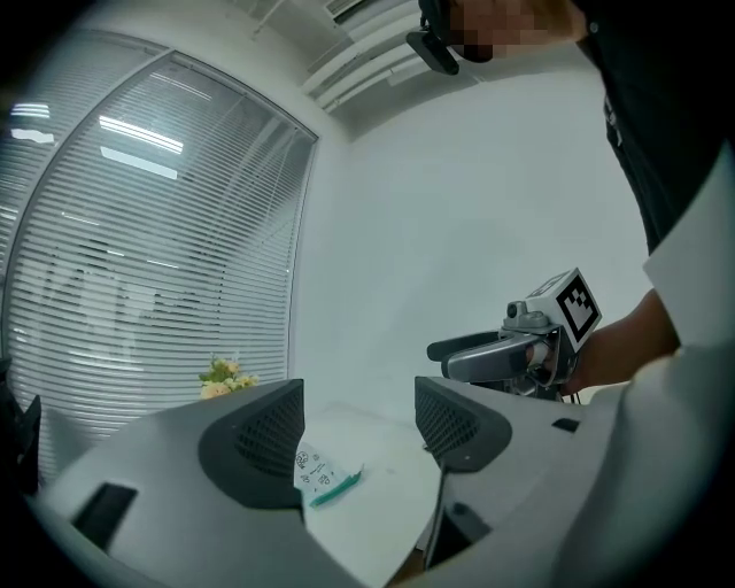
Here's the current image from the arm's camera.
what depth is pixel (x=386, y=450) at 465 millimetres
Give the 3D distance separating pixel (x=443, y=257) and pixel (x=386, y=450). 747 millimetres
distance from camera to pixel (x=440, y=439)? 63 millimetres
How far away does pixel (x=459, y=308) sit from the point where this was shot? 597 millimetres
Work out how far pixel (x=443, y=257) is from the camera's viewpoint. 658 millimetres
Is it pixel (x=381, y=287) or pixel (x=502, y=295) that's farther from the camera? pixel (x=381, y=287)
Pixel (x=269, y=232) closer than 300 millimetres to the lens? no
Q: distance between pixel (x=440, y=439) and pixel (x=269, y=232)? 832 millimetres
